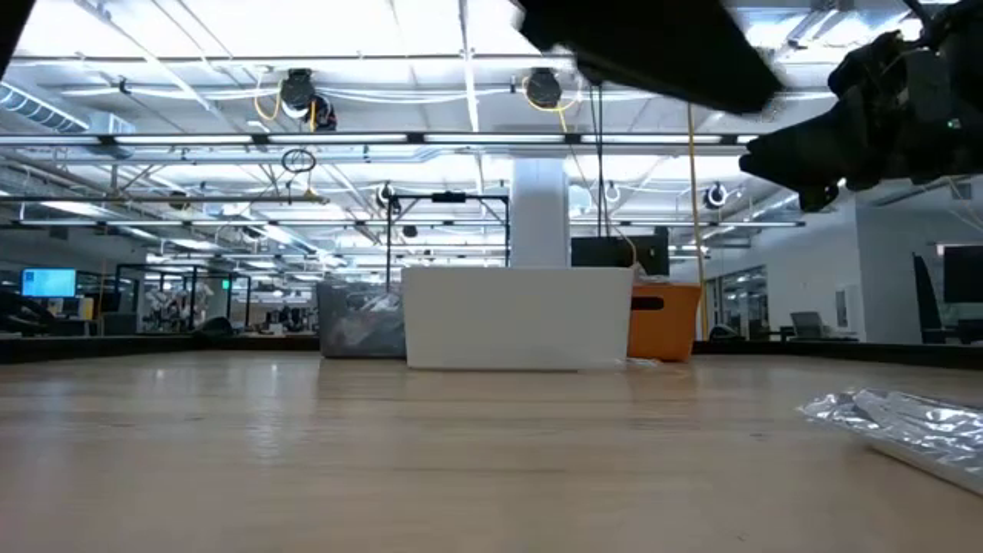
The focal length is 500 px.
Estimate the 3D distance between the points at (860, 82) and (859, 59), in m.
0.020
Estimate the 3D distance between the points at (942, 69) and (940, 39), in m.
0.134
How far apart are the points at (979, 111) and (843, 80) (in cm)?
9.4
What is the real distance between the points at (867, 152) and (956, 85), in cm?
12.9
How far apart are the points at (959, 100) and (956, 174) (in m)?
0.078
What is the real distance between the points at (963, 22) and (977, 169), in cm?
11.6
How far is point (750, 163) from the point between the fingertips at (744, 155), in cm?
1.6
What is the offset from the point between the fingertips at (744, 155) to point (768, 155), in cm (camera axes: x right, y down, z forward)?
0.9, 0.5, -2.1
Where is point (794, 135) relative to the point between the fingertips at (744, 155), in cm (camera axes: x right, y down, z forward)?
2.4, -0.8, -3.1
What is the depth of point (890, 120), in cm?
35.6
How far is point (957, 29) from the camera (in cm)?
39.0
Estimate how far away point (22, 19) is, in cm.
35.5
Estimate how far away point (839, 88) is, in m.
0.434
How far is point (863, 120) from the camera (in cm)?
36.0
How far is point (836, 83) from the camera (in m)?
0.436
